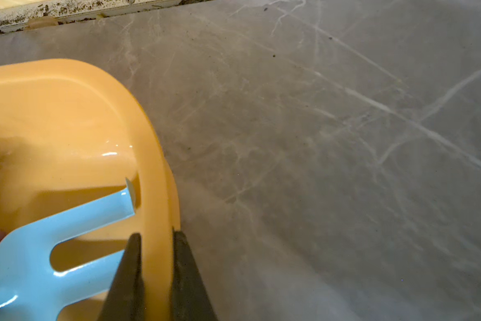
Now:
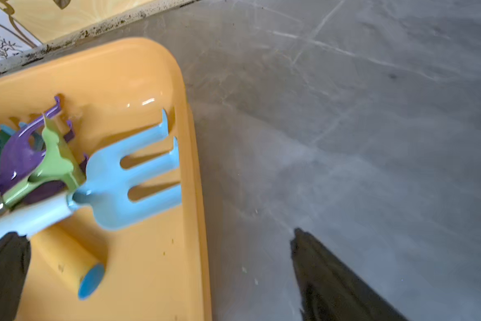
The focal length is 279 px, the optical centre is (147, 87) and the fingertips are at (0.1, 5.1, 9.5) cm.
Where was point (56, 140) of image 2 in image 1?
out of view
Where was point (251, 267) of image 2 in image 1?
out of view
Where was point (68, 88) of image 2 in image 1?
out of view
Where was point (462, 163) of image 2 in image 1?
out of view
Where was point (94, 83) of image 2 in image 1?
[21, 113]
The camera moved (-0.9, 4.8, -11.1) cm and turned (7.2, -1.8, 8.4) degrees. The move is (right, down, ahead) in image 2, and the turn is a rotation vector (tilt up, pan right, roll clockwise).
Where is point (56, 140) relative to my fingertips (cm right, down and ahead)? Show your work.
Match in image 1: out of view, so can't triangulate
Depth ≈ 26.1 cm
Right of the camera ≈ -8.6 cm
Down from the camera ≈ 4.6 cm
From the fingertips = (right, down, depth) − fingertips = (-8.6, 4.6, 26.1) − (0.1, 5.1, 9.5) = (-8.7, -0.5, 16.6) cm
Between the fingers? no
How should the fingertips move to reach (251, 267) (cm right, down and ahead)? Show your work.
Match in image 1: out of view, so can't triangulate
Depth ≈ 18.6 cm
Right of the camera ≈ 6.9 cm
Down from the camera ≈ 11.1 cm
From the fingertips = (right, down, depth) − fingertips = (6.9, 11.1, 18.6) − (0.1, 5.1, 9.5) = (6.8, 6.0, 9.1) cm
Between the fingers? no
